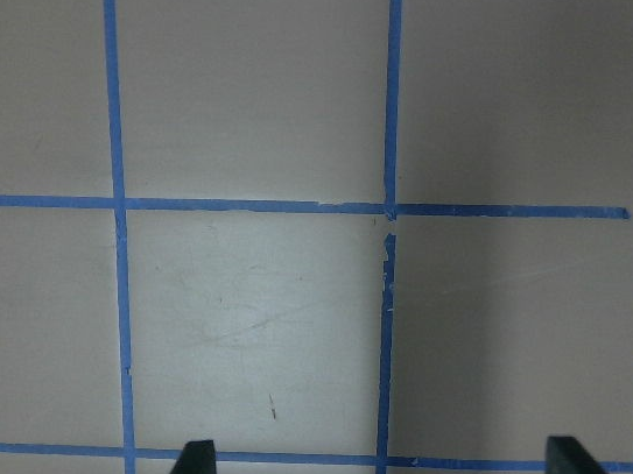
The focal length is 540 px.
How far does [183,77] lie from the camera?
0.468 metres

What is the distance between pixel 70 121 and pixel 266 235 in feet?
0.640

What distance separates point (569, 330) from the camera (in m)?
0.474

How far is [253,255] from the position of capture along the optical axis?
48.4cm

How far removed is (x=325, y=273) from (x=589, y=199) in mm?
236

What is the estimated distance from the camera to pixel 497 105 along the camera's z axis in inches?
17.86

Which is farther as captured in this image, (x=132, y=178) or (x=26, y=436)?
(x=26, y=436)

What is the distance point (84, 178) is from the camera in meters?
0.485

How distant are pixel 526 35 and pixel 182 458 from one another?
1.425ft

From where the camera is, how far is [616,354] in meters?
0.473

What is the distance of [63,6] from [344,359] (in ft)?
1.271

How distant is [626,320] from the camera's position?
18.47 inches

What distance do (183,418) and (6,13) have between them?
0.387 m

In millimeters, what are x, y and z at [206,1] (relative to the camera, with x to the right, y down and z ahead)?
(-91, -195, 459)

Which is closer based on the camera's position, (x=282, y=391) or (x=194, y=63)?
(x=194, y=63)

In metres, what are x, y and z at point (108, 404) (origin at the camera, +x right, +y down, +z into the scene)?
(-0.195, 0.158, 0.511)

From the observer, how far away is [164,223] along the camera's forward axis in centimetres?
48.5

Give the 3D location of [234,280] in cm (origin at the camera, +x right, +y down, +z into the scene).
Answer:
(-7.3, 3.9, 48.8)

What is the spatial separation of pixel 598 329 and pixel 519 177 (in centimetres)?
15.5

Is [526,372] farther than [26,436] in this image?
No

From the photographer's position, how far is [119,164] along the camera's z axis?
48.1 cm
